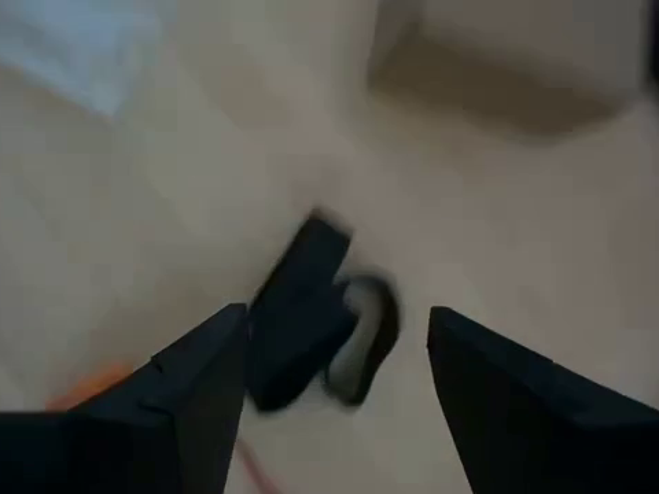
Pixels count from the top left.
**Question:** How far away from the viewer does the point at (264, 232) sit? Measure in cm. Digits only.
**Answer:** 19.5

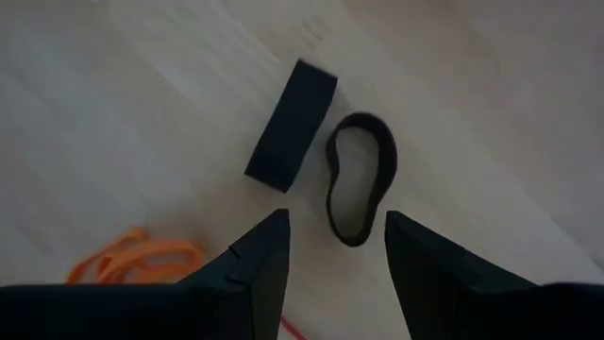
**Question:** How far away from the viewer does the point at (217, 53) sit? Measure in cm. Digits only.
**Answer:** 14.2

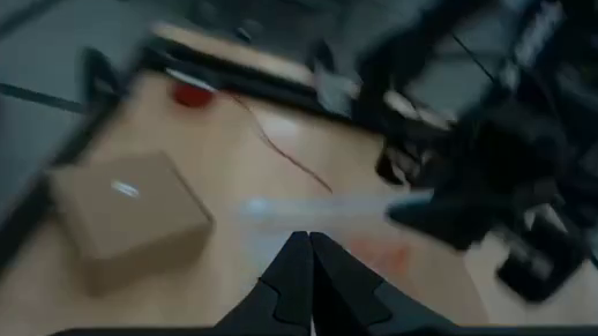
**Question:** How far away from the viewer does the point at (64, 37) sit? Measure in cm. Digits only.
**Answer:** 187.0

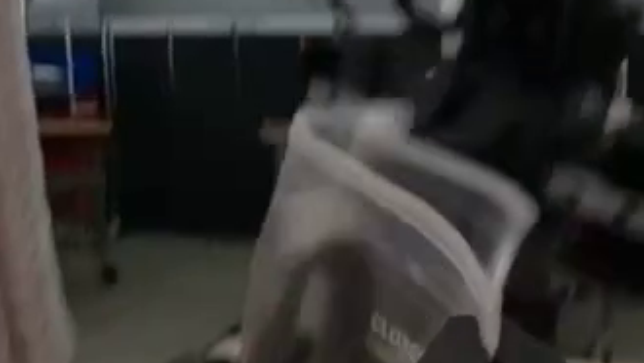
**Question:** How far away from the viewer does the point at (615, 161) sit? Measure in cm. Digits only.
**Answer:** 22.6

